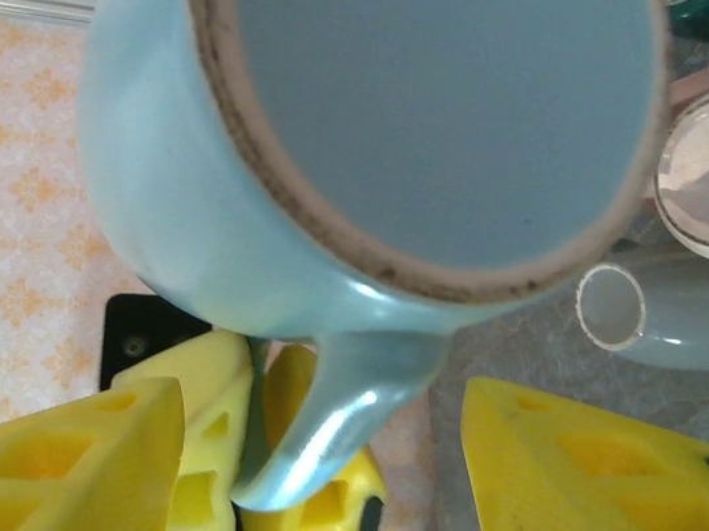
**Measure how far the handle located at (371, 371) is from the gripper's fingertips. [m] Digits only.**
0.026

